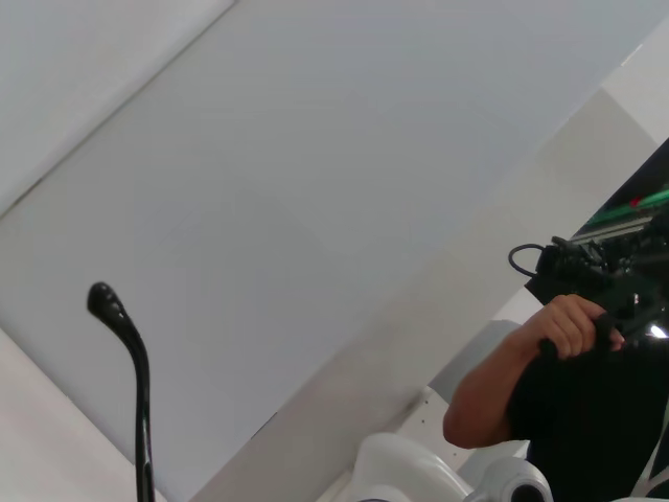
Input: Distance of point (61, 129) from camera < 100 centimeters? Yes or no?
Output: yes
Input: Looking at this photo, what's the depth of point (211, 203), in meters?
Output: roughly 0.688 meters
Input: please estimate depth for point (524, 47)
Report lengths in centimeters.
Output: roughly 71.5 centimeters
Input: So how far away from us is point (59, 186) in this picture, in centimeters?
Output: roughly 67.6 centimeters
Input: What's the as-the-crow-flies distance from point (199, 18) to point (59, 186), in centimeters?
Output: roughly 23.2 centimeters
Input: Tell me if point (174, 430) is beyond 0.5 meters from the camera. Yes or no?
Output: yes
